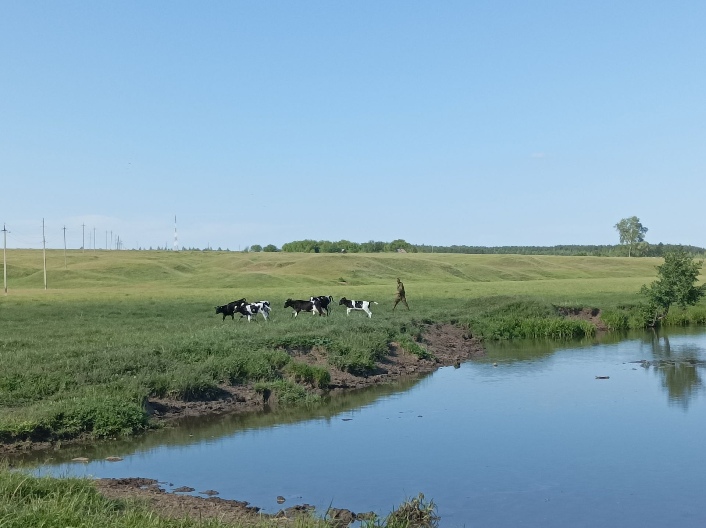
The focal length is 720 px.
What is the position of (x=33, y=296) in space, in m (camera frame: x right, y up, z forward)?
(-22.28, -2.30, 50.47)

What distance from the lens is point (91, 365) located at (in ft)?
55.6

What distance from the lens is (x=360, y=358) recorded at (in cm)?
2120

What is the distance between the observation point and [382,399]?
18.3 m

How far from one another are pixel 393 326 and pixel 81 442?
14.5 meters

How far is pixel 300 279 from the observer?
73.2 metres

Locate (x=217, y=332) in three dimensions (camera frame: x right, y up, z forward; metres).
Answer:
(-4.35, -2.20, 23.17)

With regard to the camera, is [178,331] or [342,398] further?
[178,331]

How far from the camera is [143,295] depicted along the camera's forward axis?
52.0m

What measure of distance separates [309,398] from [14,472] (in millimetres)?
9072

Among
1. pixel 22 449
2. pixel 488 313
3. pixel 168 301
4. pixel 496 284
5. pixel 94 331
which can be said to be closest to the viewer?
pixel 22 449

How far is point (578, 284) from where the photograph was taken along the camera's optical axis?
6688 cm

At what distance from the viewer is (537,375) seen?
21.4m

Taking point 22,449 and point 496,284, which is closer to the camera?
point 22,449

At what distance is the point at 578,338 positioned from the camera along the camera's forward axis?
31.2 meters

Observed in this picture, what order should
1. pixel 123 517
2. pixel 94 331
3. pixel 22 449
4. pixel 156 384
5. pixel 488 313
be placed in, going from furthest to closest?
pixel 488 313 → pixel 94 331 → pixel 156 384 → pixel 22 449 → pixel 123 517

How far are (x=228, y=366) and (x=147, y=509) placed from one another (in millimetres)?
9703

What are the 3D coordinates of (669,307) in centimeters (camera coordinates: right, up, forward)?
(1551, -212, 3547)

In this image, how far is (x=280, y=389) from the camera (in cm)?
1786

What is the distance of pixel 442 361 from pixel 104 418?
13567 mm

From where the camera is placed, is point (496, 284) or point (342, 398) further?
point (496, 284)

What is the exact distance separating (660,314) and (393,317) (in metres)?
14.1

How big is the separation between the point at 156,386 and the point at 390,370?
8100 mm
